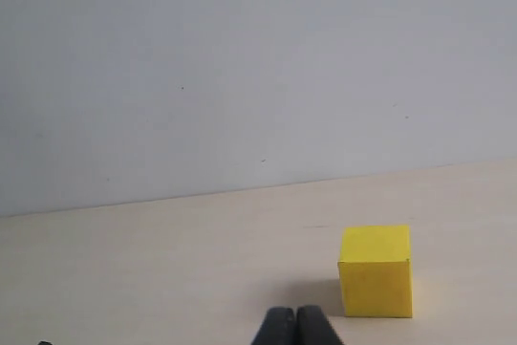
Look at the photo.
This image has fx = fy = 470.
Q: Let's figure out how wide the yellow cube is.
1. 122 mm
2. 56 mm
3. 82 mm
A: 2. 56 mm
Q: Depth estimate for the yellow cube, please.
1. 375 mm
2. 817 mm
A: 1. 375 mm
